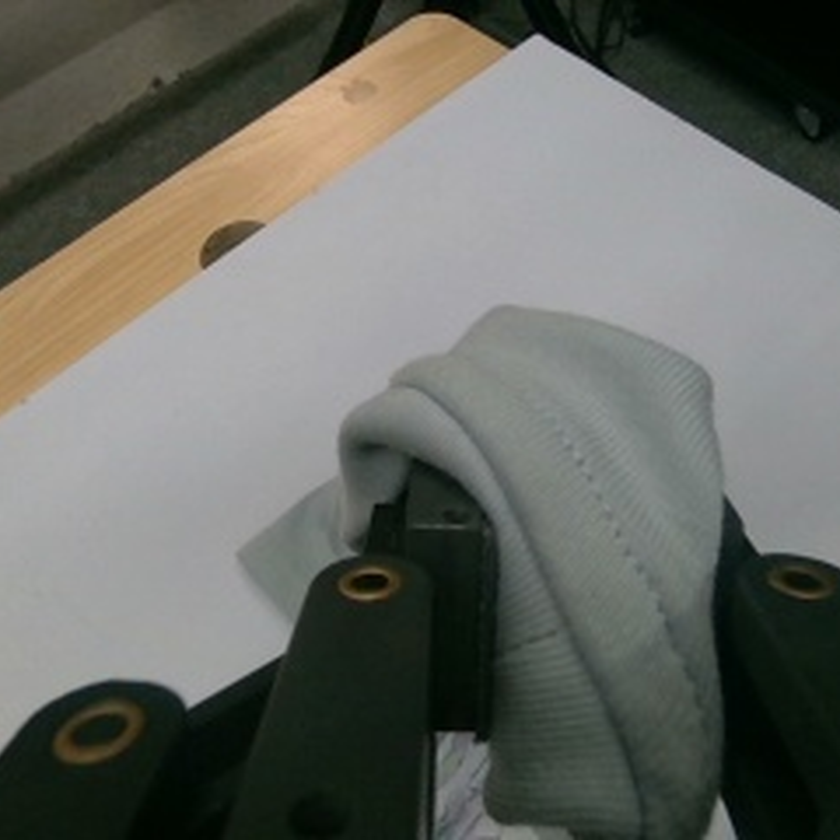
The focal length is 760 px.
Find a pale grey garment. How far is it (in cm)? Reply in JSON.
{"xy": [554, 411], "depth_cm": 8.6}
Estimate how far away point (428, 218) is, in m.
0.441
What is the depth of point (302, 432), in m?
0.380
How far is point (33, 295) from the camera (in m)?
0.451
